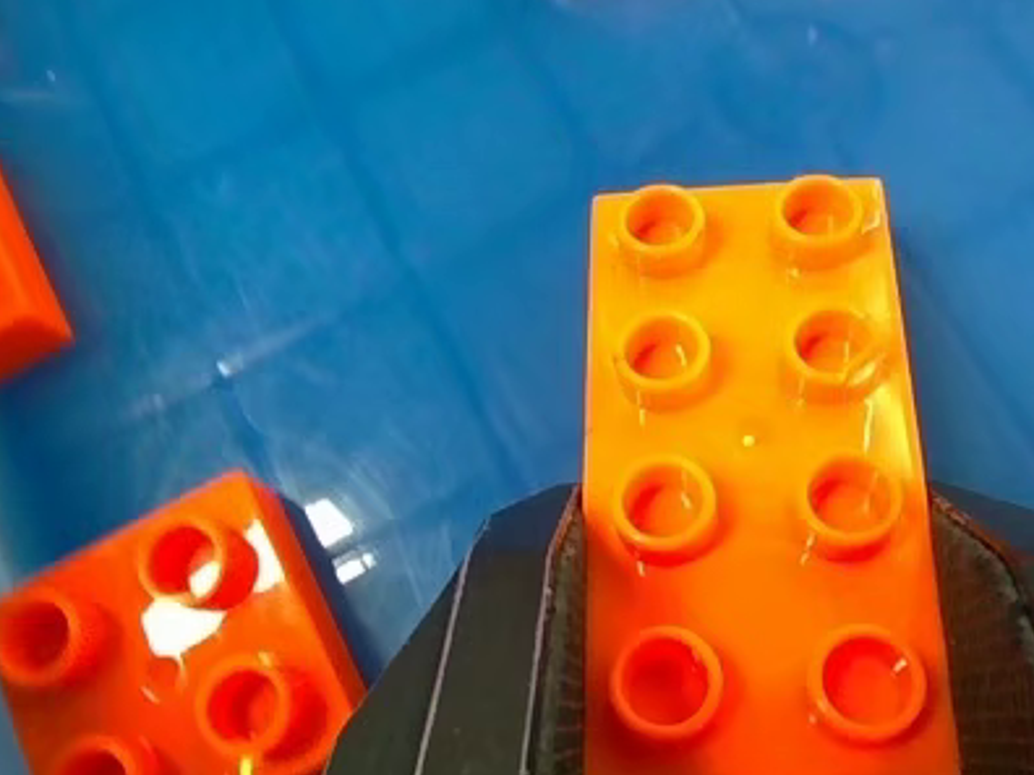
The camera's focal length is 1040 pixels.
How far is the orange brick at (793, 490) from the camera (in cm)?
9.1
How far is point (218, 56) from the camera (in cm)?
14.1
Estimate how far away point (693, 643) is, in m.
0.08
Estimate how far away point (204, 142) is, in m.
0.14
